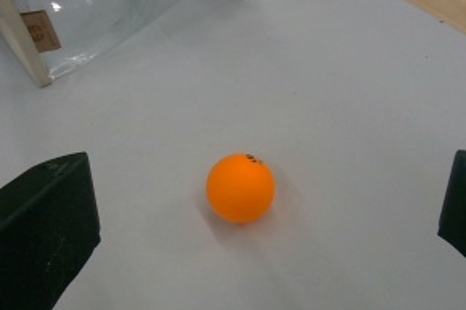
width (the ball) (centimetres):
3.9
